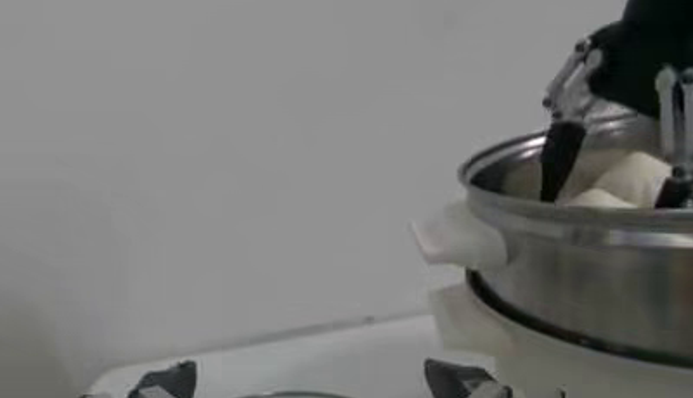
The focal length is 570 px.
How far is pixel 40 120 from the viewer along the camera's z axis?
0.61 m

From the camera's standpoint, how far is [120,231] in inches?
25.57

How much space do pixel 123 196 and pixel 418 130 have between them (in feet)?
1.14

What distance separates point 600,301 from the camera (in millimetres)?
283

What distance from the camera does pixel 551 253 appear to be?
0.976 feet

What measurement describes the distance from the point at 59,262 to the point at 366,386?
1.293 feet

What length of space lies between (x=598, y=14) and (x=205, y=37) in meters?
0.42

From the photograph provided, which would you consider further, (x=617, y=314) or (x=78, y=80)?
(x=78, y=80)

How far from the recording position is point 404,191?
0.67 meters

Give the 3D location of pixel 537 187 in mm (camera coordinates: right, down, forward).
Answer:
(148, -8, 467)

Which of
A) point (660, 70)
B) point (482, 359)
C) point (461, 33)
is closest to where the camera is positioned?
point (660, 70)

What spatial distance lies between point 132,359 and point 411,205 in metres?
0.40

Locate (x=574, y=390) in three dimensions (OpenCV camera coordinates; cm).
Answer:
(12.2, 10.3, 31.4)

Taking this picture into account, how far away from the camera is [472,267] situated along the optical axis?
0.34 metres

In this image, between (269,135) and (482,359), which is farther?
(269,135)

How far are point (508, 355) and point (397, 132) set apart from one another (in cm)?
35.3

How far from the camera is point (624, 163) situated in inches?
17.52

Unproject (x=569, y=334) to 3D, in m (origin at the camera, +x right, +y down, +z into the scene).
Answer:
(0.113, 0.070, 0.300)

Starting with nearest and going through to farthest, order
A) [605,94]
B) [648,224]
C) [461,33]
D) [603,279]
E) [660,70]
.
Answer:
[648,224], [603,279], [660,70], [605,94], [461,33]

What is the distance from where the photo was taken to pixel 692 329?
260 mm

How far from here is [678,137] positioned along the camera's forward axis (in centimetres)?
30.6

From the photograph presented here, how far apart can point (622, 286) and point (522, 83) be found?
1.385 ft

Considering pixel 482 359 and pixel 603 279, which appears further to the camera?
pixel 482 359
